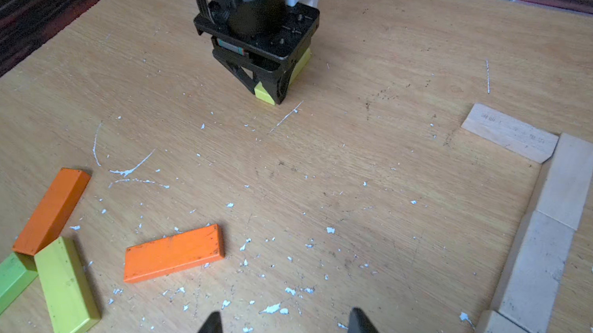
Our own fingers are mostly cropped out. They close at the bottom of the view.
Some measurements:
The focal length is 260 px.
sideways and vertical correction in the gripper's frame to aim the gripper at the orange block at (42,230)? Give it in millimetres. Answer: The gripper should go 240 millimetres to the left and 79 millimetres down.
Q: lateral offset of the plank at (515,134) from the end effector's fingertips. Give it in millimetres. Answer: 227 millimetres to the right, more or less.
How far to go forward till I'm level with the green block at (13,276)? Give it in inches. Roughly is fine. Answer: About 5 inches, forward only.
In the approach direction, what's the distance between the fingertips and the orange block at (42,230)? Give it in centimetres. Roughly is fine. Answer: Close to 15 centimetres.
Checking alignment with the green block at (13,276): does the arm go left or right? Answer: Hmm, left.
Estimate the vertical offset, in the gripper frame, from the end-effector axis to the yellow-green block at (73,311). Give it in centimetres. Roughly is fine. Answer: Move 11 centimetres down.
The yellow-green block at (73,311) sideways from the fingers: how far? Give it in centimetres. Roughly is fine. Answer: 18 centimetres to the left, approximately.
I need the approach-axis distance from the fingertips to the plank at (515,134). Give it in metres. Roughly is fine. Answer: 0.18 metres more.
